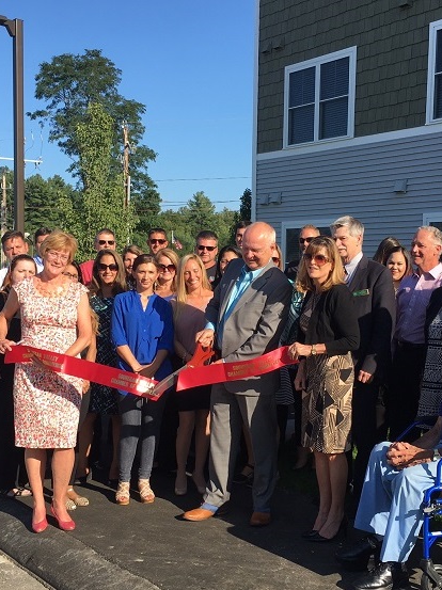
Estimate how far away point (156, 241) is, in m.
7.539
